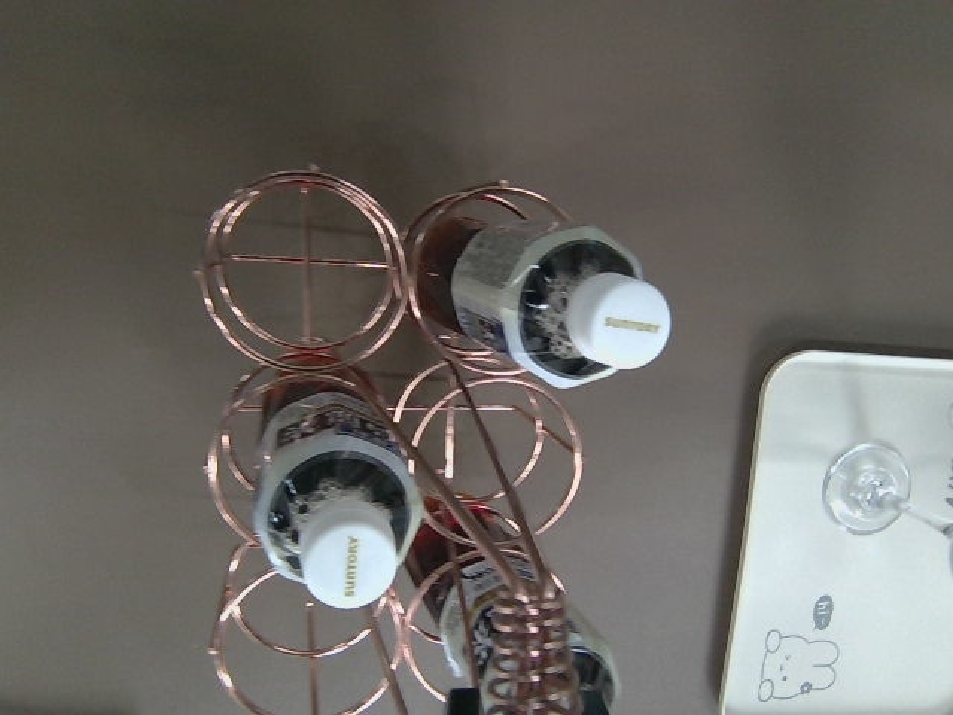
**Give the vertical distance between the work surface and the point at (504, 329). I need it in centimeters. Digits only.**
17.1

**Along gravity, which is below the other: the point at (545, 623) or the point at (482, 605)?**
point at (482, 605)

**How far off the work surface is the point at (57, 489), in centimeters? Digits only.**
0.0

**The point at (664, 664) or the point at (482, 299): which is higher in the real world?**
point at (482, 299)

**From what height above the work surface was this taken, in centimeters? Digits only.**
46.0

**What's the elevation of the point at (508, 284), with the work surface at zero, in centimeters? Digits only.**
17.4

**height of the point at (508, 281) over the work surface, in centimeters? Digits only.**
17.3

